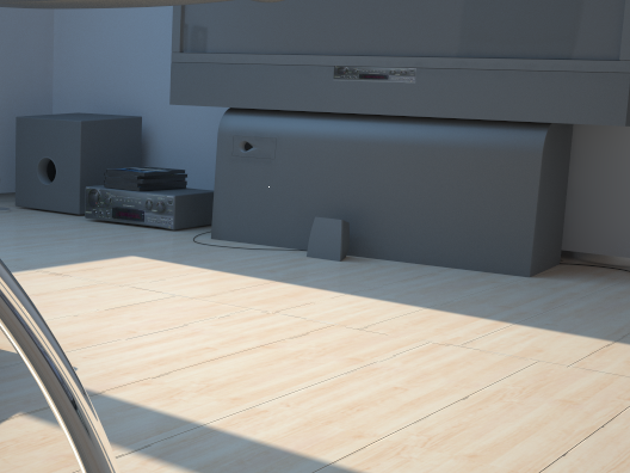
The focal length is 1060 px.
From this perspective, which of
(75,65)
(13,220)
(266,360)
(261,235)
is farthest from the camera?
(75,65)

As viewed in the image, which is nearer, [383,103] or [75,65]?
[383,103]

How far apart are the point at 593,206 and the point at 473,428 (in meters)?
2.22

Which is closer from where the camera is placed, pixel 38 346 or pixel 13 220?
pixel 38 346

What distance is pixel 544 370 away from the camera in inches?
87.1

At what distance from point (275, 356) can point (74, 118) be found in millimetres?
2668

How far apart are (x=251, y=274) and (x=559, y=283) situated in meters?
0.97

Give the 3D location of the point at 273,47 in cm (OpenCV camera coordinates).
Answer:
(-15, -69, 388)

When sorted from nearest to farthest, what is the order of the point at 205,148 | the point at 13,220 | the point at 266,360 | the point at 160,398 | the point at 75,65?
the point at 160,398 → the point at 266,360 → the point at 13,220 → the point at 205,148 → the point at 75,65

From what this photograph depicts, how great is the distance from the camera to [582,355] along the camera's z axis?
238 centimetres

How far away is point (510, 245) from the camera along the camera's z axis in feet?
11.5

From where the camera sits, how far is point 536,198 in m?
3.45

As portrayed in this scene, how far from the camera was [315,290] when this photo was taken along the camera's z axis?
300cm

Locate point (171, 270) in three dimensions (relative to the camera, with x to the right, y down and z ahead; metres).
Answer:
(-0.44, 0.10, 3.21)

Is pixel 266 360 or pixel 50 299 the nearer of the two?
pixel 266 360

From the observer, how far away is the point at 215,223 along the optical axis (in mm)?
3986

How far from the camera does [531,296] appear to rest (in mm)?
3110

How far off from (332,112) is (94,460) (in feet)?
9.83

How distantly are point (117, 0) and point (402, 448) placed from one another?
805mm

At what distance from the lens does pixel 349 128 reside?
3743mm

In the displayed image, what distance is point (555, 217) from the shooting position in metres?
3.69

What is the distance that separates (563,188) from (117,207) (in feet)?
5.71

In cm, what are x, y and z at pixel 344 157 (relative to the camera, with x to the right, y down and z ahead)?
(10, -28, 374)
